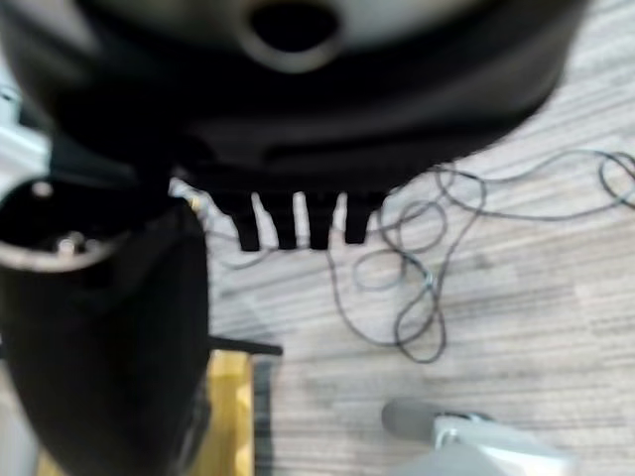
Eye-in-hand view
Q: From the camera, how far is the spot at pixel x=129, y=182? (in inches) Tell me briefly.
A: Along the camera's viewing axis, the spot at pixel x=129, y=182 is 2.7in out.
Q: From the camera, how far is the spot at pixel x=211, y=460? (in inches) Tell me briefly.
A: Along the camera's viewing axis, the spot at pixel x=211, y=460 is 22.7in out.
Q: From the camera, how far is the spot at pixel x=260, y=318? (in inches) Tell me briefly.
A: Along the camera's viewing axis, the spot at pixel x=260, y=318 is 28.7in out.
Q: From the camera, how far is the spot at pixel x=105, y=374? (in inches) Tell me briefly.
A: Along the camera's viewing axis, the spot at pixel x=105, y=374 is 2.7in out.
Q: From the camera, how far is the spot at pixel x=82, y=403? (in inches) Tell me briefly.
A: Along the camera's viewing axis, the spot at pixel x=82, y=403 is 2.8in out.
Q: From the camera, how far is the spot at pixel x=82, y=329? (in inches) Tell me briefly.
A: Along the camera's viewing axis, the spot at pixel x=82, y=329 is 2.5in out.
